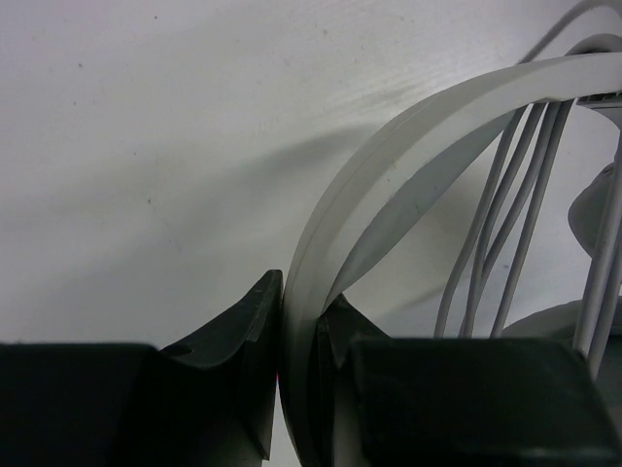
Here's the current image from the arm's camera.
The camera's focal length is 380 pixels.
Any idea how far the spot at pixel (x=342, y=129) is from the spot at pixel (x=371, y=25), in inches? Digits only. 2.6
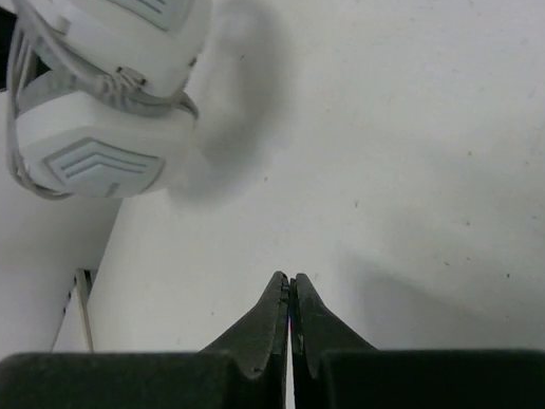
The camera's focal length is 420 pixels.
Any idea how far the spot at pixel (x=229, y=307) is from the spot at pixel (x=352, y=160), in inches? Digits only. 5.3
